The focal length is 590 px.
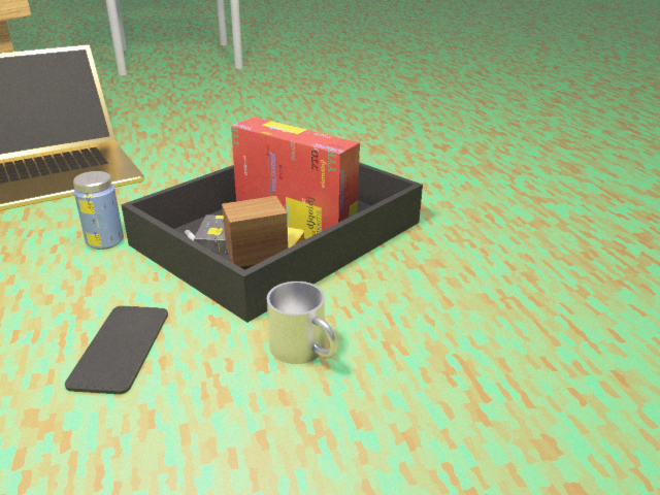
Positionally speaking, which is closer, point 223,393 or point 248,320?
point 223,393

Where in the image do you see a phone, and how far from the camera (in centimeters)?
(118, 351), 72.8 centimeters

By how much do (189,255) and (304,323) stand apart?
235 mm

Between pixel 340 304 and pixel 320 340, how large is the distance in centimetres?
11.4

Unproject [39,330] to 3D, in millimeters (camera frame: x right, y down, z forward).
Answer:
(-383, 110, 774)

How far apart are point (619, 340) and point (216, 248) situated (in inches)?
23.56

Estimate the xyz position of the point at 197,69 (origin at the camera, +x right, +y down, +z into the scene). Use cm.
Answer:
(-44.6, -59.9, 197.6)

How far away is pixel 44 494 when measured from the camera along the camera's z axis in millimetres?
561

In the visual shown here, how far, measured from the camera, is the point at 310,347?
0.72 meters

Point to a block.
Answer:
[255, 230]

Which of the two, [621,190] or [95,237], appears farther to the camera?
[621,190]

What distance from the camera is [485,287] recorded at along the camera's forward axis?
0.88 m

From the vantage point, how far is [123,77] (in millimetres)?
1872

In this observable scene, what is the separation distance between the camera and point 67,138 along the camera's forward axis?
1307 millimetres

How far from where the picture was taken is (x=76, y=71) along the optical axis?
1320 millimetres

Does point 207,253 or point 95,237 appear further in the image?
point 95,237

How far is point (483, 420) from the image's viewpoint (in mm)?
649

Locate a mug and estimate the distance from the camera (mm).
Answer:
(298, 329), 696 mm

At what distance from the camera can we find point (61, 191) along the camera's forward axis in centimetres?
111.4

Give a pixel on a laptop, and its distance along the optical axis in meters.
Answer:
(54, 127), 1.295 meters

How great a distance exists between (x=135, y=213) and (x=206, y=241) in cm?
11.6
